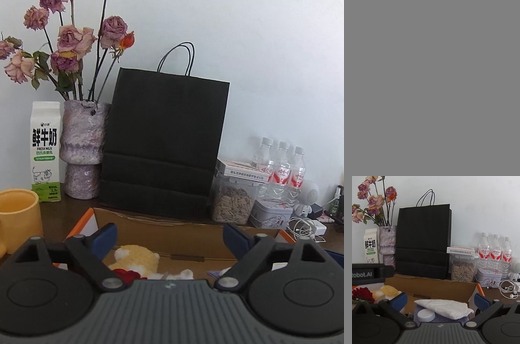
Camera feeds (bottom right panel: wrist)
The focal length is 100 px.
Along the camera's viewing axis, the cardboard box near (435,287) is 29.6 centimeters out.
The camera depth at pixel (421,219) is 43.0 centimeters.
Of the two, pixel (420,310) and pixel (412,266), the one nearest the camera is pixel (420,310).
